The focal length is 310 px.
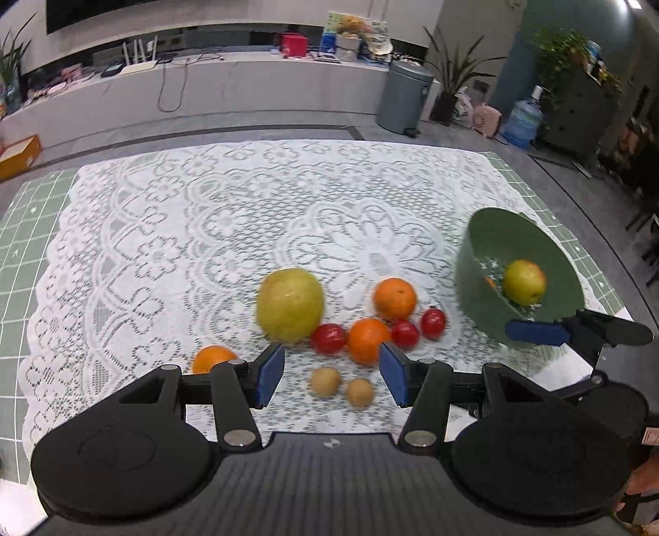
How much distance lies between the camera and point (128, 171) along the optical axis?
42.0cm

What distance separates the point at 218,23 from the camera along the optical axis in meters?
1.209

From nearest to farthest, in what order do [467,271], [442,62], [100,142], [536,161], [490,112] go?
[467,271] → [100,142] → [442,62] → [490,112] → [536,161]

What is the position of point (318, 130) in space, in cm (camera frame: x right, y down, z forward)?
(-6.4, -75.3, 147.8)

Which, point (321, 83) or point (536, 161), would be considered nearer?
point (321, 83)

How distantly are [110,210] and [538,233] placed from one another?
0.632 m

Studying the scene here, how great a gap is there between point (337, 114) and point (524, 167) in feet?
4.604

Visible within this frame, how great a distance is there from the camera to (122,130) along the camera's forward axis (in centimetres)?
126.0

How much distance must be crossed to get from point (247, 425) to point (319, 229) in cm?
35.1

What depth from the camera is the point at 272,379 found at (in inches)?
4.67

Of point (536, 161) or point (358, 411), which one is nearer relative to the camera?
point (358, 411)

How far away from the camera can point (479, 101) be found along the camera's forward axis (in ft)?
6.749

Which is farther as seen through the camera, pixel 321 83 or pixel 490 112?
pixel 490 112

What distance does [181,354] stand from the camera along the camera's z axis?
26.6cm

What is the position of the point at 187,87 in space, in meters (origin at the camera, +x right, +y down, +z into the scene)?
(-0.747, -0.978, 1.258)

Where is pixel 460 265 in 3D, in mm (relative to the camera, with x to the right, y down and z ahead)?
(150, -12, 335)

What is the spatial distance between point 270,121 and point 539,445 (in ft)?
5.563

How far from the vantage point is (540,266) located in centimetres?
38.1

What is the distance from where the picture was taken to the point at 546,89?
70.68 inches

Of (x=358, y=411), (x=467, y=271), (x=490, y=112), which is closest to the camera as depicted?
(x=358, y=411)

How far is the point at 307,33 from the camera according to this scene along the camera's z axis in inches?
56.84

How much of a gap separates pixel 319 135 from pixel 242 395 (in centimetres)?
154.9

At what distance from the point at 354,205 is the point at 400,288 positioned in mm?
178
